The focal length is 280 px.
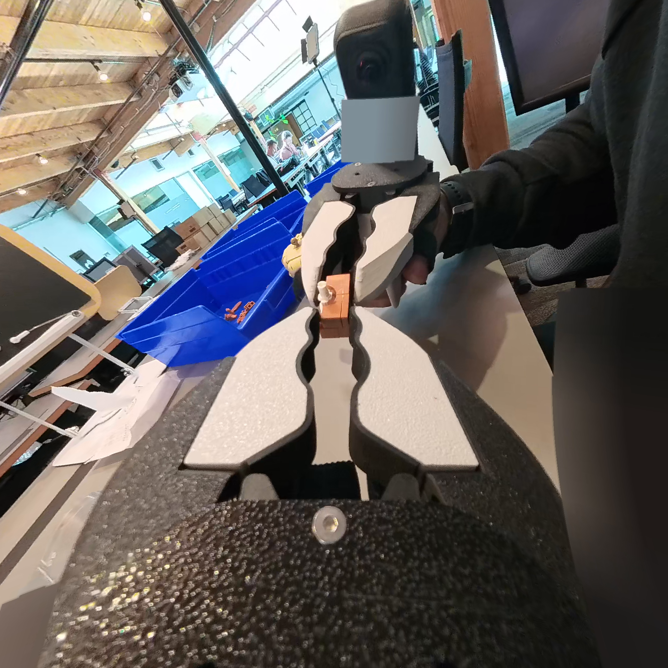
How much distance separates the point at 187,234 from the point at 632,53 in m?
3.242

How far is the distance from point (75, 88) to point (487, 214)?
683.5 cm

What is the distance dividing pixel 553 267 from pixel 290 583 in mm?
454

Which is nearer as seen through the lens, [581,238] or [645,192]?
[645,192]

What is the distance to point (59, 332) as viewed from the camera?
0.501m

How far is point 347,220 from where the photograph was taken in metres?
0.187

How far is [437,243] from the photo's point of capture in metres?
0.258

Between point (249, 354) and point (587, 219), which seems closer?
point (249, 354)

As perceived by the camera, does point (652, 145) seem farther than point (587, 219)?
No

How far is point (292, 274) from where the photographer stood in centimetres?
41.4

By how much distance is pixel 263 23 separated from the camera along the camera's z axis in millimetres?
4541

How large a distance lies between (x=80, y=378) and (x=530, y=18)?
7.215ft

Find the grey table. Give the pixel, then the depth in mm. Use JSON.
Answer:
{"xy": [470, 361], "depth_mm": 210}

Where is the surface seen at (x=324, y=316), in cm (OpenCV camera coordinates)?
(-0.5, -0.9, 13.6)

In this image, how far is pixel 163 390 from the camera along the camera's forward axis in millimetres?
420

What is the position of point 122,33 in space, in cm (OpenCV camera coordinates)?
(-303.5, -432.1, 403.1)

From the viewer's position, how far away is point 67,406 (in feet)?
4.448

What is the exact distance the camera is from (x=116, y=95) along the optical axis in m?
4.672
